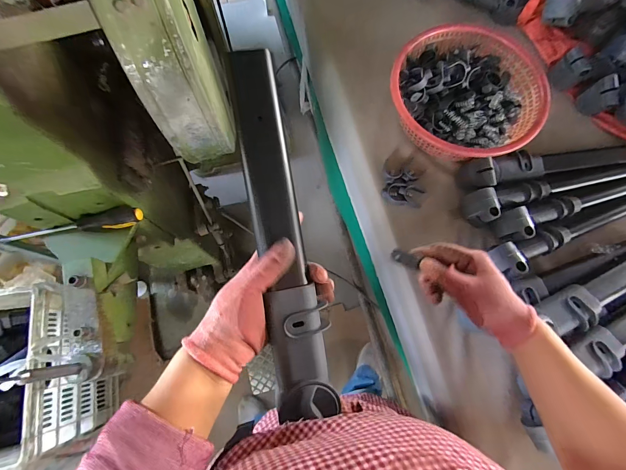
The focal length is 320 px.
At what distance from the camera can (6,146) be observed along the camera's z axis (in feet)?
1.280

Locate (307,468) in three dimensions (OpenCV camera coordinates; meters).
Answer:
(-0.004, 0.155, 0.212)

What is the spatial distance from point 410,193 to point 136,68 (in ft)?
1.660

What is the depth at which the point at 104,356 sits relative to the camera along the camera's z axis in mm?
475

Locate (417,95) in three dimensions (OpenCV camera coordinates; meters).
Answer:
(0.212, -0.282, 0.647)

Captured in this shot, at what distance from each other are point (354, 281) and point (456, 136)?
66.0cm

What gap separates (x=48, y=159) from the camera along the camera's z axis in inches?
16.81

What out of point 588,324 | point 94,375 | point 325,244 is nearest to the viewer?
point 94,375

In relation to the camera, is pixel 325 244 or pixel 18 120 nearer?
pixel 18 120

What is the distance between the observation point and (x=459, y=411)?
0.553 metres

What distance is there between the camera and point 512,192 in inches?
24.43

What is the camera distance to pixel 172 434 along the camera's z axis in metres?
0.257

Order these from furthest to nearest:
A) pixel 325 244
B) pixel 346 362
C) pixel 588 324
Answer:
pixel 325 244
pixel 346 362
pixel 588 324

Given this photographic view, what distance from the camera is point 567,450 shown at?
31.9 cm

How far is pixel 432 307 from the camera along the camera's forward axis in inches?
23.08

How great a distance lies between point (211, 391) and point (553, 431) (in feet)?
1.144

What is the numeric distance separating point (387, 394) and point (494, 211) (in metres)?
0.763

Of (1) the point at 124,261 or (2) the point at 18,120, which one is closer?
(2) the point at 18,120

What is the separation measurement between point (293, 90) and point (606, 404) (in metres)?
1.444

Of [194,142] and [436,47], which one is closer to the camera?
[194,142]

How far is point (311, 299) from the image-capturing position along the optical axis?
1.088 feet

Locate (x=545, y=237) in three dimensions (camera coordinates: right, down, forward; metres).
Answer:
(0.427, 0.005, 0.588)

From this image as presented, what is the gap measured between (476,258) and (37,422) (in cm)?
115.9
